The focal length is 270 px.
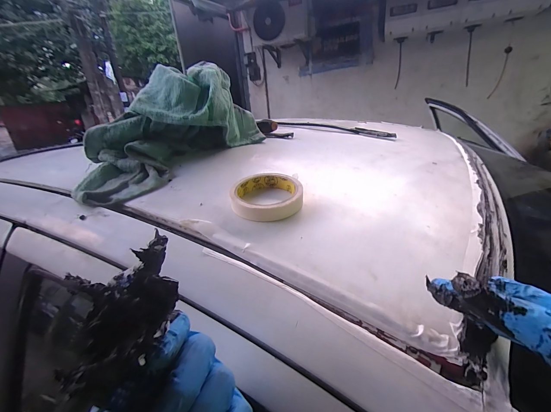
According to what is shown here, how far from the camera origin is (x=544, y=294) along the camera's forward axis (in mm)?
188

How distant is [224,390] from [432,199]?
34.8 centimetres

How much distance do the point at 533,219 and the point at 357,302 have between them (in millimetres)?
328

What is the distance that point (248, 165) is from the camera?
46.8 cm

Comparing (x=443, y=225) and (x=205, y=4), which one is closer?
(x=443, y=225)

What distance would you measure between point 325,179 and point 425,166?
21.0cm

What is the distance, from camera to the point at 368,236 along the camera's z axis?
0.292m

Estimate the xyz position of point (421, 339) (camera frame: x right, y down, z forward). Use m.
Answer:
(0.111, 0.102, 0.202)

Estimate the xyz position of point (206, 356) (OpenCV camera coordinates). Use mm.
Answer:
(-42, 90, 159)

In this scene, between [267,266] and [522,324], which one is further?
[267,266]

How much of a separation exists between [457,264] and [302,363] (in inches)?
7.14

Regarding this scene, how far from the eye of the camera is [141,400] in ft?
0.489

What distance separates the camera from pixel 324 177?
1.377ft

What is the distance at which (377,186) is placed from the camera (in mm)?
393

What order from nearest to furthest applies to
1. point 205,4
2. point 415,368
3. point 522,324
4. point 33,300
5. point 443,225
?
point 522,324 → point 415,368 → point 443,225 → point 33,300 → point 205,4

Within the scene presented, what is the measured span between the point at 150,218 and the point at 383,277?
0.290 m

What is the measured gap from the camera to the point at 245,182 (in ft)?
1.214

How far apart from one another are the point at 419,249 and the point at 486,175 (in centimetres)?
32.6

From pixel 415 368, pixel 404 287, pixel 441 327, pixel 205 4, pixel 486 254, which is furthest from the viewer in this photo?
pixel 205 4

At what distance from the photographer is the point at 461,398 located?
0.172 m

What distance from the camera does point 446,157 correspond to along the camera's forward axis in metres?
0.535

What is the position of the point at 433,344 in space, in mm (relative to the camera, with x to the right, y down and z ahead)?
(118, 104, 199)

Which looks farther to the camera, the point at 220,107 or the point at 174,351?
the point at 220,107
